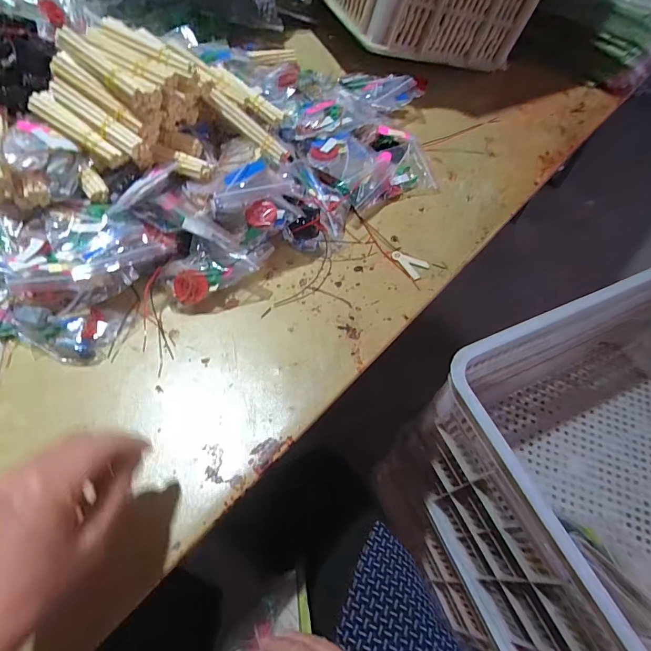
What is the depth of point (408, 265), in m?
0.476
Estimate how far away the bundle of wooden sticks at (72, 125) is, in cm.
38.7
